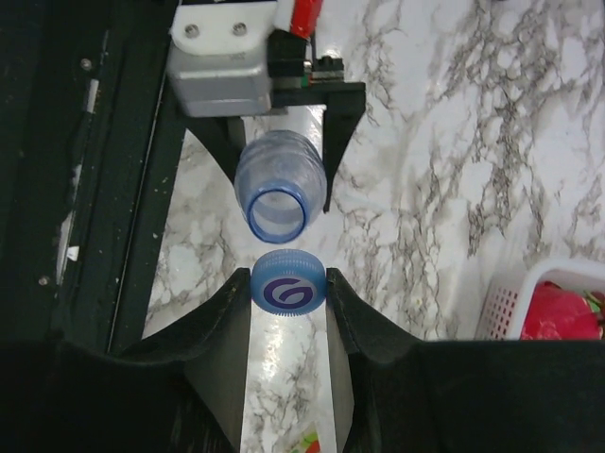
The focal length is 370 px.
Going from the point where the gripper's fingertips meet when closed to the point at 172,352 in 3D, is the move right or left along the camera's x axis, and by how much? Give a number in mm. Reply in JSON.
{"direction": "left", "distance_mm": 20}

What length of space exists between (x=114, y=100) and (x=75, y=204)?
0.402 feet

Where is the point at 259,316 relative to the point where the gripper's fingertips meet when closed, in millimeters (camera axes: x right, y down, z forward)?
(-49, 87, 299)

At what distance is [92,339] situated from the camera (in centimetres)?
42.3

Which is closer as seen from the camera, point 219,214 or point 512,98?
point 219,214

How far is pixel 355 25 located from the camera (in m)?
0.437

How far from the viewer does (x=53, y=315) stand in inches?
16.17

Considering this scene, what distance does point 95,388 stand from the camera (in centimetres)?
3.8

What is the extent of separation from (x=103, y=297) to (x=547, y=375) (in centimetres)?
46.8

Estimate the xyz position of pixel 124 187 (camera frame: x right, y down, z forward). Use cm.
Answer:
(-20.3, -4.6, 41.5)

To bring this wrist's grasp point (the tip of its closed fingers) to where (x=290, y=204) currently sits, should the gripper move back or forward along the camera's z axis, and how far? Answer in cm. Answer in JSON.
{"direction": "forward", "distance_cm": 2.6}

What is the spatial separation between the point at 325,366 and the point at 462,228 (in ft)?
0.815

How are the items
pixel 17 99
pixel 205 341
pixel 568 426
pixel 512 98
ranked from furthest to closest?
pixel 512 98
pixel 17 99
pixel 205 341
pixel 568 426

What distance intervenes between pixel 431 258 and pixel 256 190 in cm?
35.9

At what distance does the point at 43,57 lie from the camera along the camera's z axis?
38.9 centimetres

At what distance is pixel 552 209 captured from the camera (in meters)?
0.494

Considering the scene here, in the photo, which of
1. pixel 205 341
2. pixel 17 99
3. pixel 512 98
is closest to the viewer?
pixel 205 341

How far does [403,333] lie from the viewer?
8.3 centimetres

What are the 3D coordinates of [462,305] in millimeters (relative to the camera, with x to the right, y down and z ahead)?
(207, 101, 486)

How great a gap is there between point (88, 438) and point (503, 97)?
1.800 ft

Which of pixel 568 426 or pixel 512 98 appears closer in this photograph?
pixel 568 426

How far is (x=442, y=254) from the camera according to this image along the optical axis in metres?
0.476

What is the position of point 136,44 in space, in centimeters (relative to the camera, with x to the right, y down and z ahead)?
(-18.5, -20.2, 40.4)

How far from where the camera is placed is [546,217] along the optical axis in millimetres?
494

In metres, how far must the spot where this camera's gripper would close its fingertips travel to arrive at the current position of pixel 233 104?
0.079

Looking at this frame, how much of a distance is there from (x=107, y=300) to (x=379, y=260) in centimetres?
32.5
